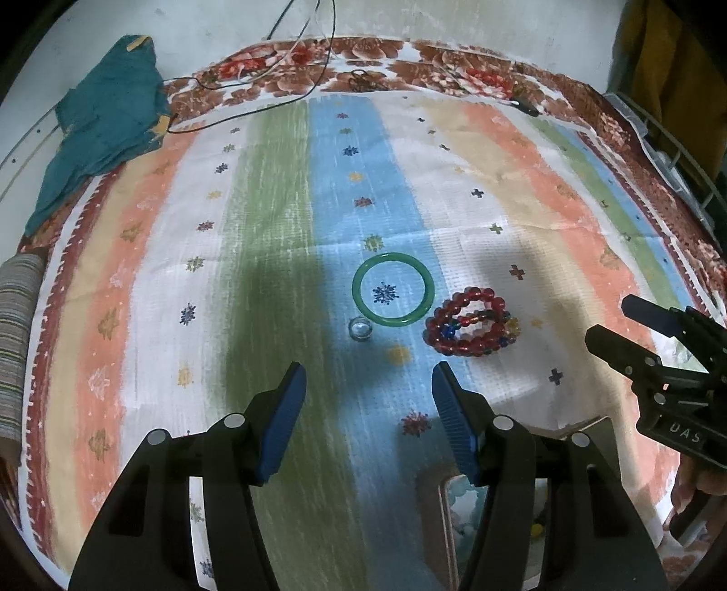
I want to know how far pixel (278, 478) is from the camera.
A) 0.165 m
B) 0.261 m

A) 0.165 m

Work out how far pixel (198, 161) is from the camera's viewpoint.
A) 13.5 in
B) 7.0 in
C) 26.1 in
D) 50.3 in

A) 13.5 in

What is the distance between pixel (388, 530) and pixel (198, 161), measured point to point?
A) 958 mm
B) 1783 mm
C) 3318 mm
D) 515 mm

D) 515 mm

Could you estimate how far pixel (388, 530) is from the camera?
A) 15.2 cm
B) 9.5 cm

A) 15.2 cm

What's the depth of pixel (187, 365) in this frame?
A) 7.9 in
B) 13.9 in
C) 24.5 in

A) 7.9 in

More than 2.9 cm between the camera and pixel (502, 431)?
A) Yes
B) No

A) Yes

